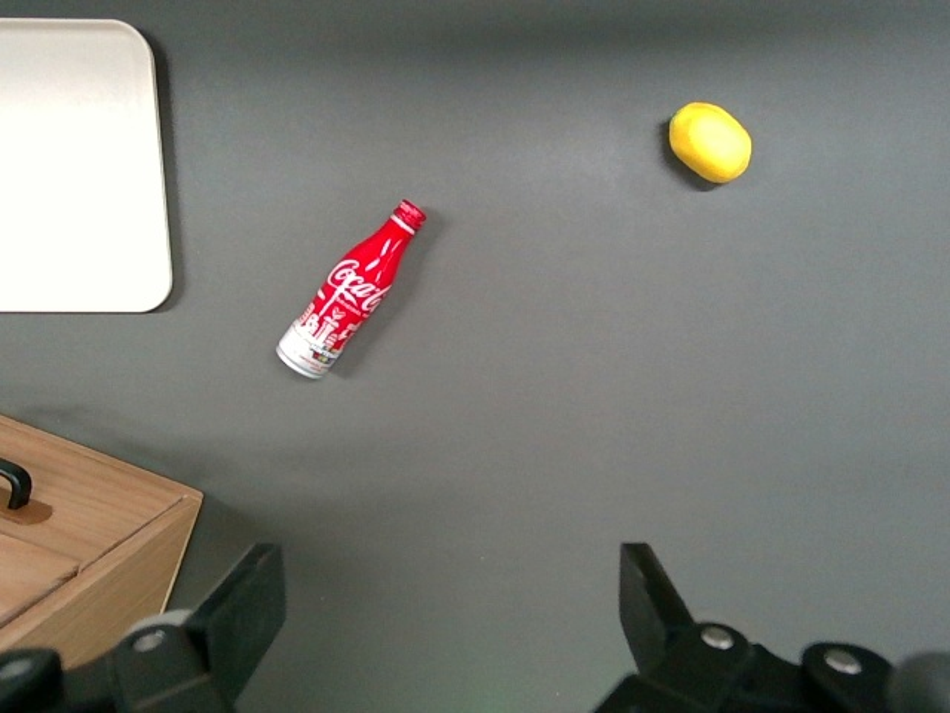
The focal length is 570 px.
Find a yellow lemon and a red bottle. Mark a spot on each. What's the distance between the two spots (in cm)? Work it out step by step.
Yellow lemon: at (710, 141), depth ≈ 52.4 cm
Red bottle: at (351, 291), depth ≈ 53.6 cm
Gap across the image ≈ 36.0 cm
Depth gap = 53.6 - 52.4 = 1.2 cm
Distance = √(gap across the image² + depth gap²) = √(36.0² + 1.2²) = 36.0 cm
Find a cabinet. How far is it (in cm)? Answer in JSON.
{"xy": [91, 542], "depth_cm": 47.0}
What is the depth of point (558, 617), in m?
0.636
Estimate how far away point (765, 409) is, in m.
0.602
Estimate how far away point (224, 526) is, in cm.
61.2
